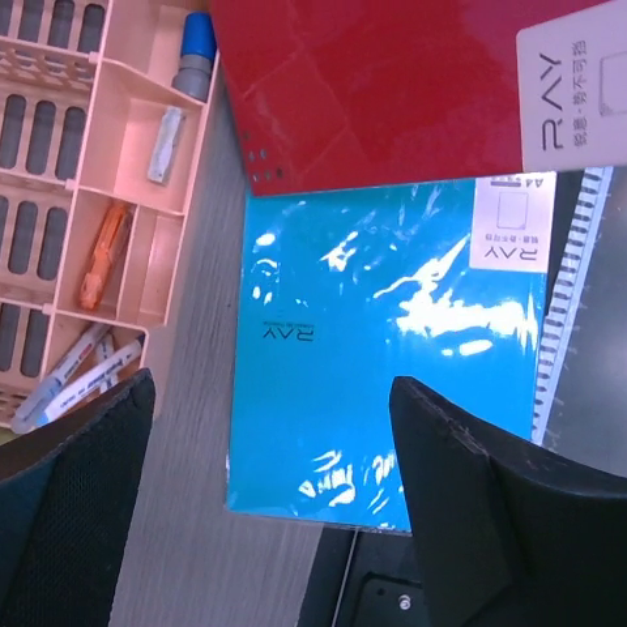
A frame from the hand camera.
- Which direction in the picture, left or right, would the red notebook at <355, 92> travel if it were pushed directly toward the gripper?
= left
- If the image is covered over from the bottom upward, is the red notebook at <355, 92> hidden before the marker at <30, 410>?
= no
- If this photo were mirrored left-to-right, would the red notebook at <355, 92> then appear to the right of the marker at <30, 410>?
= no
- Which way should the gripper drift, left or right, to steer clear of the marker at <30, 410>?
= right
